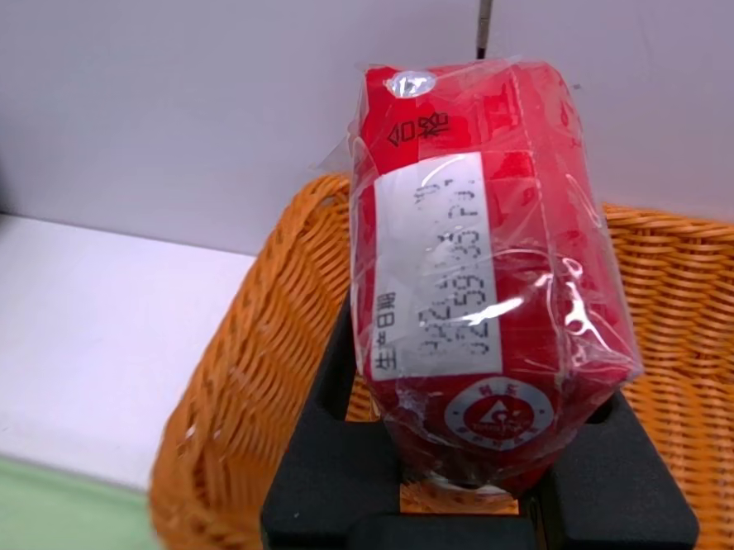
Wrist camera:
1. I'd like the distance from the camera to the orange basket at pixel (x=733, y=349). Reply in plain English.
The camera is 10.8 inches from the orange basket at pixel (x=733, y=349).
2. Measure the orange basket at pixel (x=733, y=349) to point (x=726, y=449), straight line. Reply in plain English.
That's roughly 2.1 inches.
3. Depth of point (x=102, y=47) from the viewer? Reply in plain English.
About 11.3 inches from the camera.
